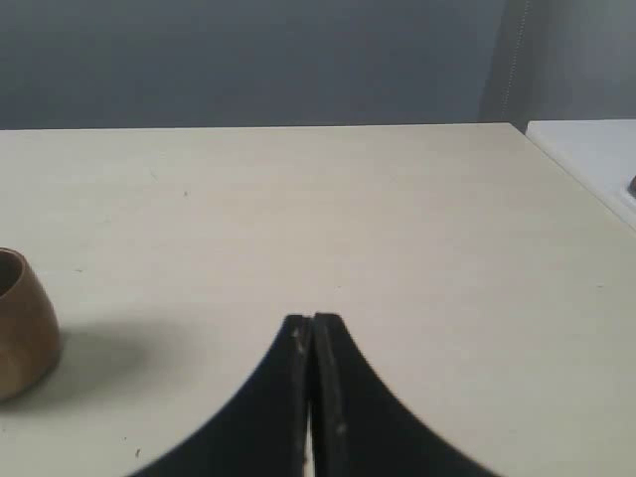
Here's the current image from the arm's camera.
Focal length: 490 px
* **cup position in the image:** x=22, y=326
